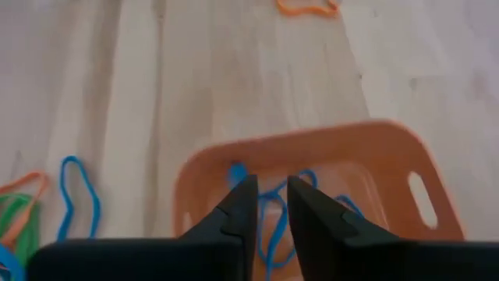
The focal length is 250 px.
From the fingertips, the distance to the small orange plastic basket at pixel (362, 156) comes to 11.2 cm.
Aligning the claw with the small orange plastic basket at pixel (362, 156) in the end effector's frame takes 7.4 cm right and 2.2 cm down.
